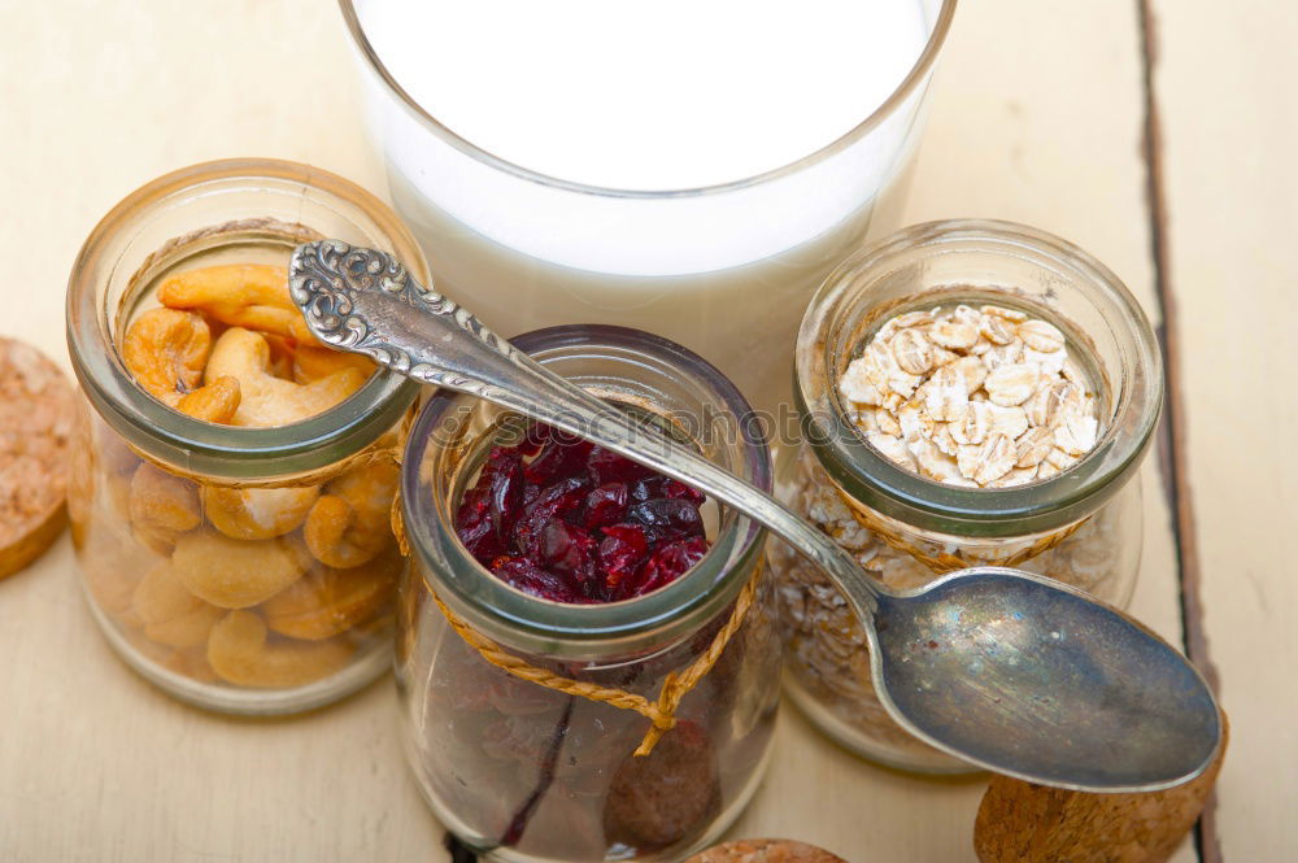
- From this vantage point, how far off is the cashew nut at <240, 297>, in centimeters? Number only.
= 36.5
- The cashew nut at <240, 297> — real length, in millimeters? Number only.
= 25
